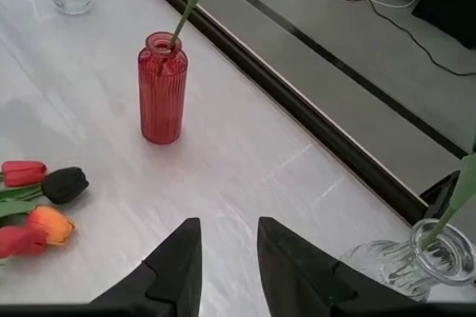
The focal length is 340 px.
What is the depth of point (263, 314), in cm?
33.5
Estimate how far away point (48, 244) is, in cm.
33.5
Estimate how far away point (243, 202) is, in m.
0.402
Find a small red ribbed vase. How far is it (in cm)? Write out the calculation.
Position in the image: (161, 87)
Opposite edges: (139, 87), (184, 87)
Size in pixels = 184 − 139 = 45 px
True size ≈ 4.9 cm
Depth = focal length × true size ÷ size in pixels = 340 × 4.9 ÷ 45 = 37.0 cm
